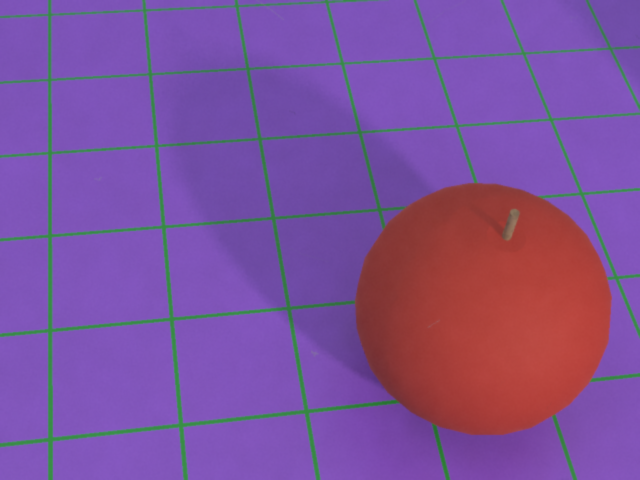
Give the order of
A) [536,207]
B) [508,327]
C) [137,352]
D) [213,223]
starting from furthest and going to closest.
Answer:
[213,223] → [137,352] → [536,207] → [508,327]

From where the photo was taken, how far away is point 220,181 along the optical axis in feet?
1.20

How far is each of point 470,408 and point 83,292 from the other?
0.444ft

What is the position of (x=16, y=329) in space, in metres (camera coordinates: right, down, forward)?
(-0.097, 0.028, 0.323)

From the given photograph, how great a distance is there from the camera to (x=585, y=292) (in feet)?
0.89

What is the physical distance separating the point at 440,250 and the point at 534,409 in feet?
0.17

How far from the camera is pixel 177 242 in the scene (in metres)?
0.35

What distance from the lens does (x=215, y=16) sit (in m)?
0.42

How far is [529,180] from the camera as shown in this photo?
1.242 ft

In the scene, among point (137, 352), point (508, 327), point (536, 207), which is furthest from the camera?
point (137, 352)

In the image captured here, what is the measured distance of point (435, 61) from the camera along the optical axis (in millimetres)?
415

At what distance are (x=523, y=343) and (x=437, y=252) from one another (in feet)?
0.11

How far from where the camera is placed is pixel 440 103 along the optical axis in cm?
40.0

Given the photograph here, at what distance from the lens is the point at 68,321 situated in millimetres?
326

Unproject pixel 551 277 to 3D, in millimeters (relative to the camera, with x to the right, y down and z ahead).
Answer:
(61, 10, 268)

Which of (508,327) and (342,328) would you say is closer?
(508,327)

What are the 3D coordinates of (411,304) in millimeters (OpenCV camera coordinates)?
(24, 17, 271)

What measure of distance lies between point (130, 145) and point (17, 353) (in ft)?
0.31

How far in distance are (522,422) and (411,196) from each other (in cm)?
11.3

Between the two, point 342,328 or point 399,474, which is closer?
point 399,474

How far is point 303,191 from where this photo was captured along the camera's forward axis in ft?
1.20

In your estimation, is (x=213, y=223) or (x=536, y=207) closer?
(x=536, y=207)

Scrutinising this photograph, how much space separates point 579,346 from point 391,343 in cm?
5.0
